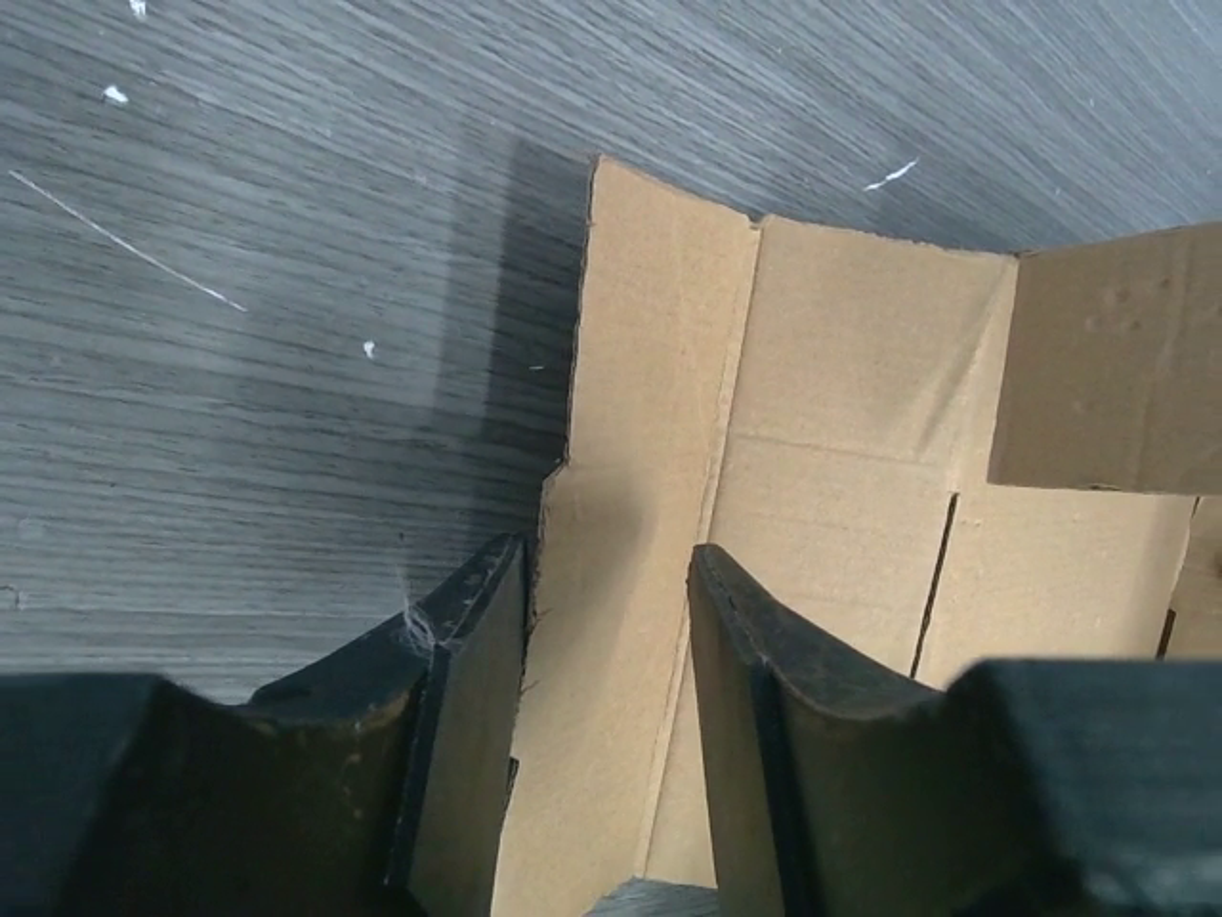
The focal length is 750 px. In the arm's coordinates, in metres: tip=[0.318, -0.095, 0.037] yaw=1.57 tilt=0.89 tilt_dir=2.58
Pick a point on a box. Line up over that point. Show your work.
Box: pixel (795, 390)
Spot straight below the gripper: (589, 541)
Error right in the picture ≈ 0.054 m
Error up in the picture ≈ 0.029 m
Picture right, in the arm's axes = (cos(yaw), sin(yaw)) = (cos(1.57), sin(1.57)) = (0.001, 1.000)
Picture up, in the arm's axes = (-sin(yaw), cos(yaw)) = (-1.000, 0.001)
Move = error right × picture right + error up × picture up = 0.054 × (0.001, 1.000) + 0.029 × (-1.000, 0.001) = (-0.029, 0.054) m
Target = tip + move = (0.318, -0.095) + (-0.029, 0.054) = (0.289, -0.041) m
Distance to move = √((-0.029)² + 0.054²) = 0.061 m
Already lined up (within 0.02 m)? 0.061 ≥ 0.02, so no
